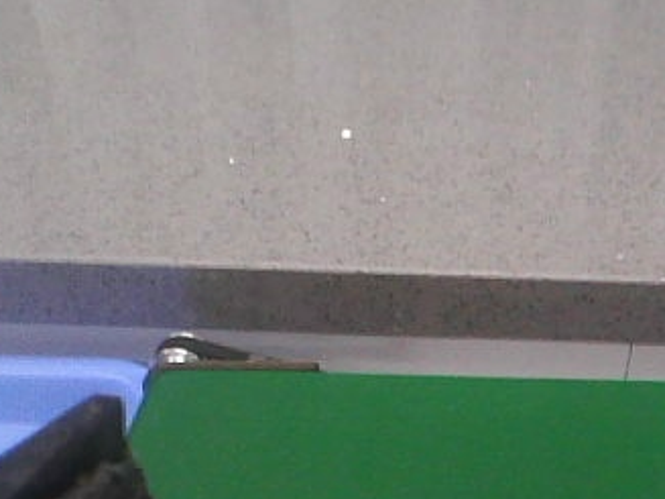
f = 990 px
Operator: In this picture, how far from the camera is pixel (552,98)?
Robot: about 66.9 centimeters
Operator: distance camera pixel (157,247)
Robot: about 52.1 centimeters
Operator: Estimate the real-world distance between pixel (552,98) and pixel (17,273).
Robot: about 35.7 centimeters
